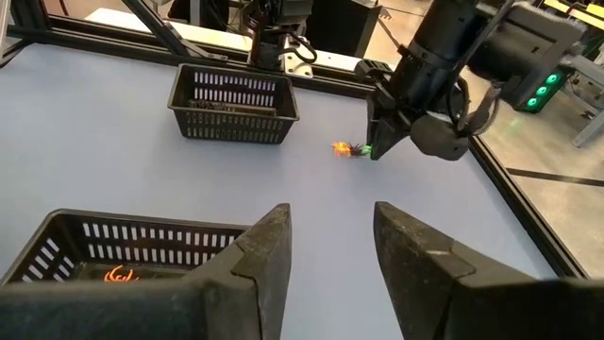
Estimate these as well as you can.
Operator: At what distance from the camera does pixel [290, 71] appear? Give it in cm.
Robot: Around 55.2 centimeters.
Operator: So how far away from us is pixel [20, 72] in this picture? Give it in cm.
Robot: Around 41.4 centimeters.
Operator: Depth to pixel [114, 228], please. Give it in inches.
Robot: Around 9.3 inches.
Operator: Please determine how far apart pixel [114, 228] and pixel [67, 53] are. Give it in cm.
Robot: Around 39.3 centimeters.
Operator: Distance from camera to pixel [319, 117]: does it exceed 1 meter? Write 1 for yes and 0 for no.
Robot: 0
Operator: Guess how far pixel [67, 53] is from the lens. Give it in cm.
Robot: Around 47.2 centimeters.
